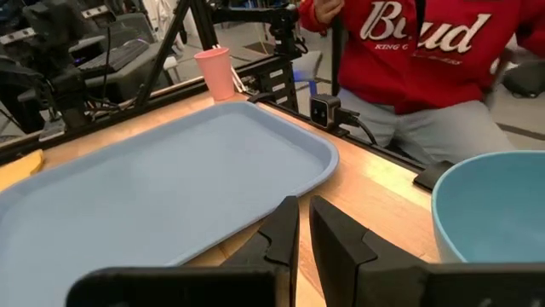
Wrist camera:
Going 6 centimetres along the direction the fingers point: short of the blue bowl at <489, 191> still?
Yes.
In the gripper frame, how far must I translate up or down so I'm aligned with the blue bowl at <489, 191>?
Down 4.5 centimetres.
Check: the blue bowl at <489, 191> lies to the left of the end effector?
No.
